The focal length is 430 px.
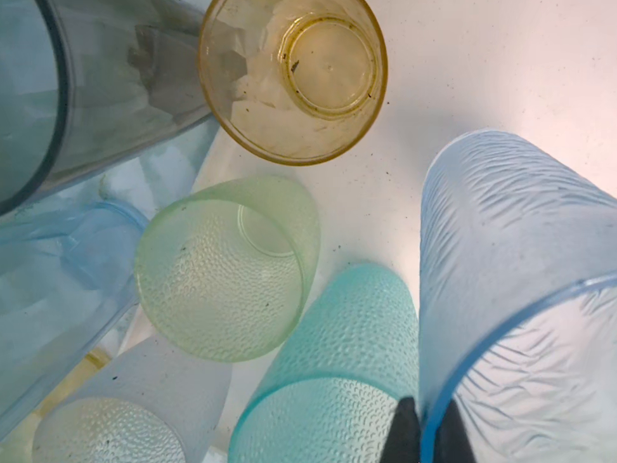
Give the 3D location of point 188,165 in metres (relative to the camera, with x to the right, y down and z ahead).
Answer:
(-0.068, -0.039, 0.282)

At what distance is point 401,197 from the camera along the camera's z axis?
252mm

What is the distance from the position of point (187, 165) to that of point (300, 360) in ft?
0.497

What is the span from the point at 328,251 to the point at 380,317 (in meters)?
0.079

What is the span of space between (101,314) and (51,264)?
3.4cm

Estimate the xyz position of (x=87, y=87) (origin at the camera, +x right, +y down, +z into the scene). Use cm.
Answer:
(-5.8, -3.8, 13.3)

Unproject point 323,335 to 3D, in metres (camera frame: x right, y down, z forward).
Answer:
(0.009, 0.040, 0.188)

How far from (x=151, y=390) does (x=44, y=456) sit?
0.183ft

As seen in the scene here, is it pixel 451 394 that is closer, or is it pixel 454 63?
pixel 451 394

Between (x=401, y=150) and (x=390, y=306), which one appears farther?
(x=401, y=150)

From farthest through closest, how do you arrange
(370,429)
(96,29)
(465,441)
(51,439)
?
(51,439) → (370,429) → (96,29) → (465,441)

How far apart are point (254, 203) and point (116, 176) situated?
139 millimetres

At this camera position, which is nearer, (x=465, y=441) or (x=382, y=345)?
(x=465, y=441)

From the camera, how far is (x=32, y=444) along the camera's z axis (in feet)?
0.831

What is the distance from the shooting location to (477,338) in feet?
0.242

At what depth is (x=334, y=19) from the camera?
0.741ft

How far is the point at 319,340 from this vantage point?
18.5cm

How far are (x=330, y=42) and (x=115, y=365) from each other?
191 millimetres

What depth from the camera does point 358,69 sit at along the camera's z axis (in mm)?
232

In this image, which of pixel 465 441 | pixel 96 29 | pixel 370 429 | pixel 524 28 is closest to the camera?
pixel 465 441

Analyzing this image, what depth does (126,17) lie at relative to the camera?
151 mm

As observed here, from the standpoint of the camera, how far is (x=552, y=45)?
0.202 metres

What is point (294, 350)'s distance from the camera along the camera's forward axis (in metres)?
0.187
